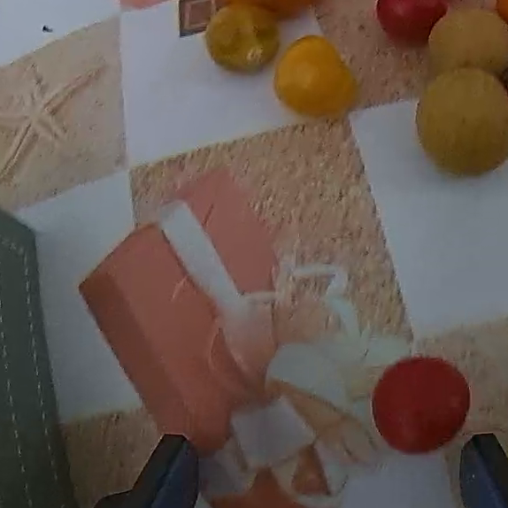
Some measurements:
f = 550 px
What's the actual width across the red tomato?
0.022 meters
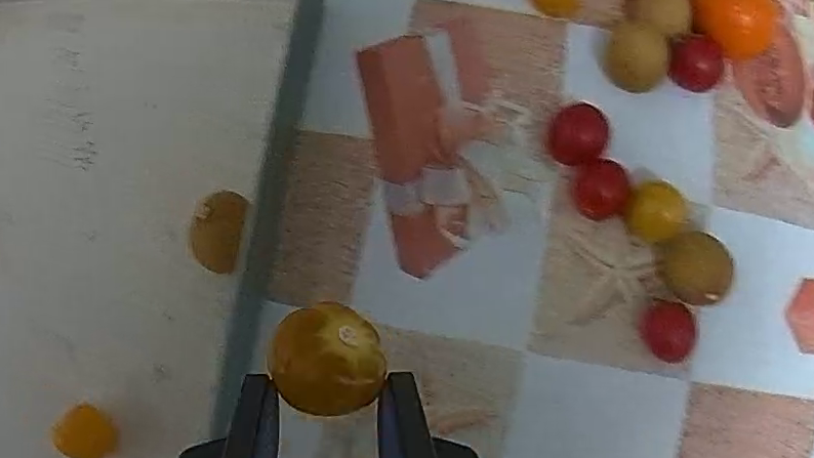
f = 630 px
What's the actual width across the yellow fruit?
0.023 meters
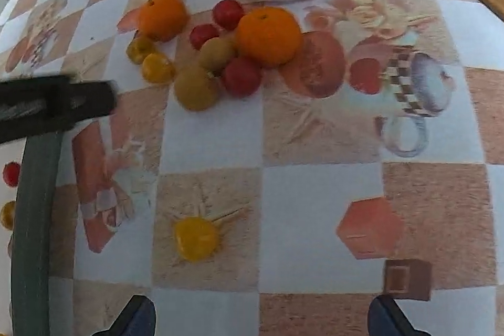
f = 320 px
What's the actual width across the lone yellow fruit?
0.023 meters
